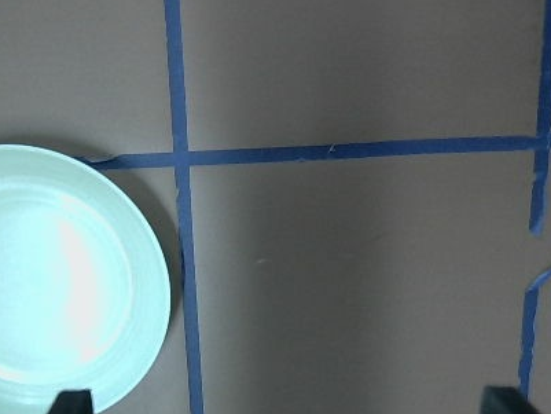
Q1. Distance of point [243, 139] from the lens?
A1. 42.5 cm.

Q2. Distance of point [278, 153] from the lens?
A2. 42.8 cm.

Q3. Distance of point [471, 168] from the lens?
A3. 43.5 cm.

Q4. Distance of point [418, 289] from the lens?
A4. 44.9 cm.

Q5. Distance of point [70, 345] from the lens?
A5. 44.0 cm.

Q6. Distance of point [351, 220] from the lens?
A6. 43.8 cm.

